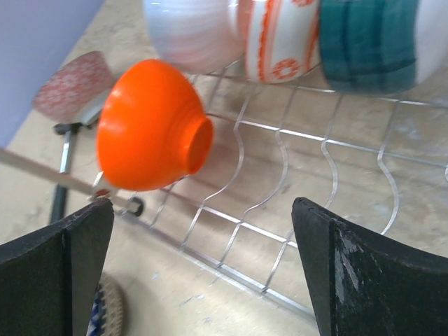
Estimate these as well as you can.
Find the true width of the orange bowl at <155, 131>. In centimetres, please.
8.4 centimetres
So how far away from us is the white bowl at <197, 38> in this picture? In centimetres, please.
23.9 centimetres
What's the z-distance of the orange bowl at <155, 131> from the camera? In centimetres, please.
21.2 centimetres
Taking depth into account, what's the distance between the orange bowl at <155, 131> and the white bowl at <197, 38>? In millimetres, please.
86 millimetres
